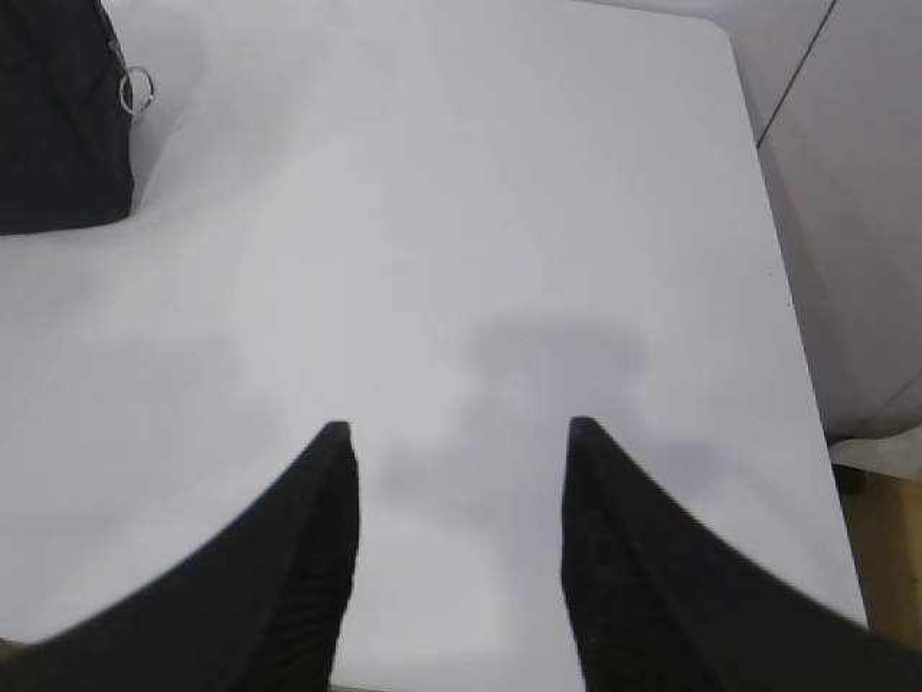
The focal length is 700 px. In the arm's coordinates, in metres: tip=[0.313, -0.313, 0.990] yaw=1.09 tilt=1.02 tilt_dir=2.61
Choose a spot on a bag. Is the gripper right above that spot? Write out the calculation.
Bag: pixel (68, 108)
Going straight down, the gripper lands at: (406, 668)
Gap right in the image ≈ -0.192 m
Gap up in the image ≈ 0.271 m
Image right, in the arm's axes = (cos(yaw), sin(yaw)) = (cos(1.09), sin(1.09)) = (0.462, 0.887)
Image up, in the arm's axes = (-sin(yaw), cos(yaw)) = (-0.887, 0.462)
Move = gap right × image right + gap up × image up = -0.192 × (0.462, 0.887) + 0.271 × (-0.887, 0.462) = (-0.329, -0.045) m
New position = tip + move = (0.313, -0.313) + (-0.329, -0.045) = (-0.016, -0.358) m
Distance to move = √((-0.329)² + (-0.045)²) = 0.332 m
Lined up (within 0.02 m)? 0.332 ≥ 0.02, so no
